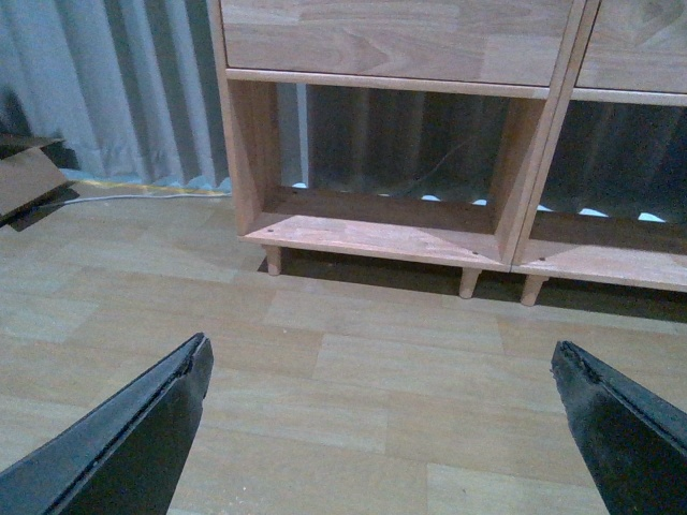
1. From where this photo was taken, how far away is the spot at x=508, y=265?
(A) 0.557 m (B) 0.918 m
(B)
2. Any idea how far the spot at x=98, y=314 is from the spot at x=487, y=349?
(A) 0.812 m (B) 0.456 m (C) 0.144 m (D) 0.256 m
(A)
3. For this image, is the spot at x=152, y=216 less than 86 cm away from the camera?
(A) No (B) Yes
(A)
